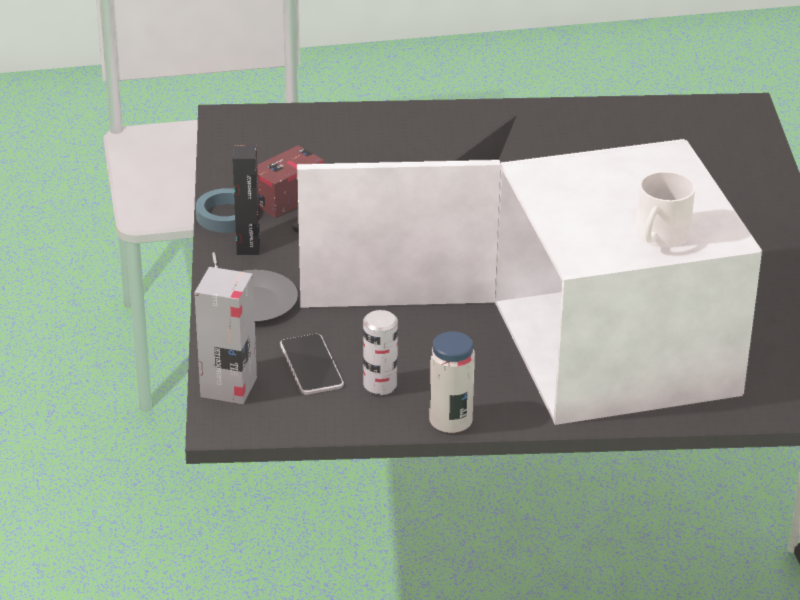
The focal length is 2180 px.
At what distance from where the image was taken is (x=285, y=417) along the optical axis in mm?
3392

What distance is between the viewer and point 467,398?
10.923 ft

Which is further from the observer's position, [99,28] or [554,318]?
[99,28]

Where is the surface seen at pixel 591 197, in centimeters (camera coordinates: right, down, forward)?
(29.9, -16.0, 340.5)

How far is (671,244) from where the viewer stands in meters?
3.29

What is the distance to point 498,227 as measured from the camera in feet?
11.66

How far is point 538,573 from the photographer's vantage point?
423.0 centimetres

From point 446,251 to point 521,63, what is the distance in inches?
92.73

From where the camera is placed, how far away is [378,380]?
3415mm

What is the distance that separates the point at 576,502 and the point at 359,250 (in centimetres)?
105.8

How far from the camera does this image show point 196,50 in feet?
15.07

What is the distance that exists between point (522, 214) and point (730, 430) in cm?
49.2

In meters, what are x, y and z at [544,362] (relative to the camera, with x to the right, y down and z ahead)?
(0.232, 0.100, 3.499)

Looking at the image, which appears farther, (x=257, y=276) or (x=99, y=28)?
(x=99, y=28)

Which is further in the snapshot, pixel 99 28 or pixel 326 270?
pixel 99 28

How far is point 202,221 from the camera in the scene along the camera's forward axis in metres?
3.81

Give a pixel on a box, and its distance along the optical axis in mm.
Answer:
[282,180], 3814 mm

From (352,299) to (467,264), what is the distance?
0.20 metres
